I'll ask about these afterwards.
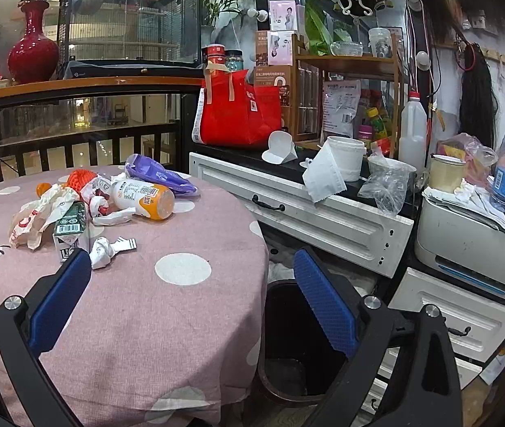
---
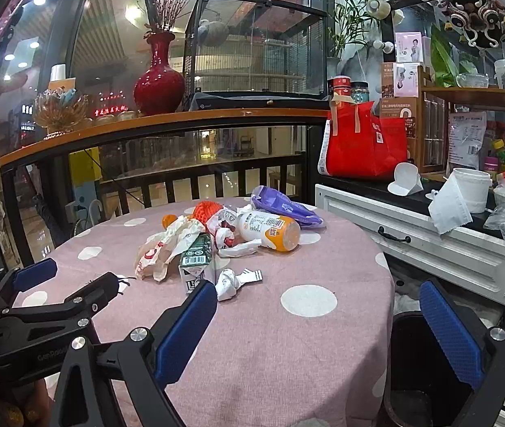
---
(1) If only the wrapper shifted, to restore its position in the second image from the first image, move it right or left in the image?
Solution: right
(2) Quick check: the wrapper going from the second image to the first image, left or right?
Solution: left
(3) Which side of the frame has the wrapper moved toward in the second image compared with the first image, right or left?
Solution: right
